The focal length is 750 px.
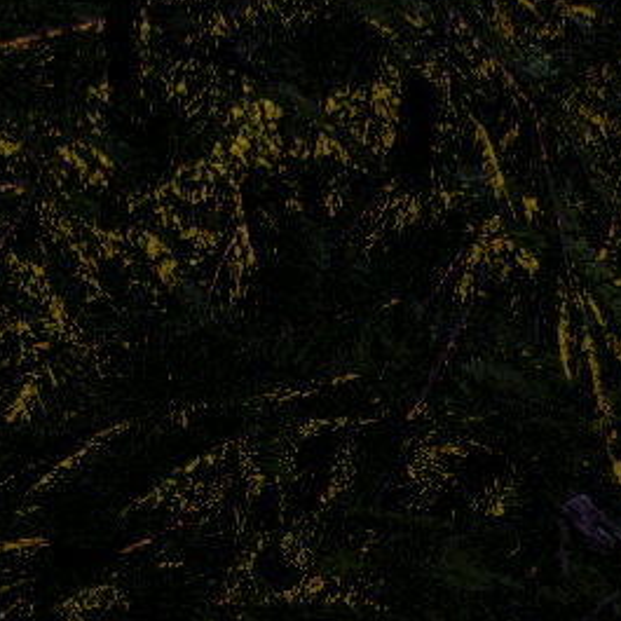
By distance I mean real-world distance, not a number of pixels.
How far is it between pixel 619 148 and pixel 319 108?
58 centimetres

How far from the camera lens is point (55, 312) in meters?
1.21

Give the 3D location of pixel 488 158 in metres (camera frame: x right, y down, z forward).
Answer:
(0.19, -0.15, 0.88)

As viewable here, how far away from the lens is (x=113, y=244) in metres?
1.34

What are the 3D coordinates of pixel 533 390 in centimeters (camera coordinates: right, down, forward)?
(36, 14, 122)

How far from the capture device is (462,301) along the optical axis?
1339mm

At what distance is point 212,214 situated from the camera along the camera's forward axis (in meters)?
1.43

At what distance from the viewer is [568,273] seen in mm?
989

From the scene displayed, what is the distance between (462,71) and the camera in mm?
1045

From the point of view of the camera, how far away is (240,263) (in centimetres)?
142

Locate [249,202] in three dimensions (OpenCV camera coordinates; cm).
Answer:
(-12, -18, 146)

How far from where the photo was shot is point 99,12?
1.55m

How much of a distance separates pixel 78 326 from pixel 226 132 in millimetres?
482

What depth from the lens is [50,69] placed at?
1.48m
